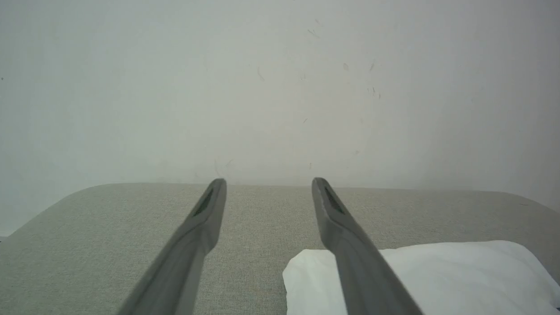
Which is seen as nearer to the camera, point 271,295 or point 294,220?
point 271,295

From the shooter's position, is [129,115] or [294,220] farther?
[129,115]

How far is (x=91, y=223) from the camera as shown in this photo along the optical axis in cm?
34.1

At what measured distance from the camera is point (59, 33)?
18.01 inches

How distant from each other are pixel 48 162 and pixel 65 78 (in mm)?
265

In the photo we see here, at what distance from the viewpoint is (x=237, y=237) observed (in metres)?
0.321

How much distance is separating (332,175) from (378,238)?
1.044 ft

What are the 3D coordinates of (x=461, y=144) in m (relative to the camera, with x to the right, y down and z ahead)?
(0.517, -0.036, 0.622)

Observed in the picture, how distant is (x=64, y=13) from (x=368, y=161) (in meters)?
0.816

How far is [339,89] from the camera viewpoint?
0.542 metres

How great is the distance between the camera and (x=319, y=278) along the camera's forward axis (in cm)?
25.9

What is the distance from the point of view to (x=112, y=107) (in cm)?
53.6

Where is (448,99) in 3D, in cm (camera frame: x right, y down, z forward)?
(43.5, -15.0, 56.3)

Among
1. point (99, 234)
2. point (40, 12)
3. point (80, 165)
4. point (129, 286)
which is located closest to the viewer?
point (129, 286)

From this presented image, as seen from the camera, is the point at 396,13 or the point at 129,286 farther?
the point at 396,13

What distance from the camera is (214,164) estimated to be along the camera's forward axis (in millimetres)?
616

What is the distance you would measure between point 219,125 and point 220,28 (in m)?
0.224

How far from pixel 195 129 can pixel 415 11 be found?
58.8cm

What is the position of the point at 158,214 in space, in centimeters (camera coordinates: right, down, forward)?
(-20.5, 9.6, 36.9)

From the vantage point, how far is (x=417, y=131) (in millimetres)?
599

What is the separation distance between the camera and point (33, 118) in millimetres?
536

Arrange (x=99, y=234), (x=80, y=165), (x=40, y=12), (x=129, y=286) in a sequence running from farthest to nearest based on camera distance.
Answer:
1. (x=80, y=165)
2. (x=40, y=12)
3. (x=99, y=234)
4. (x=129, y=286)

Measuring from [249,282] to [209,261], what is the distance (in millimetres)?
61
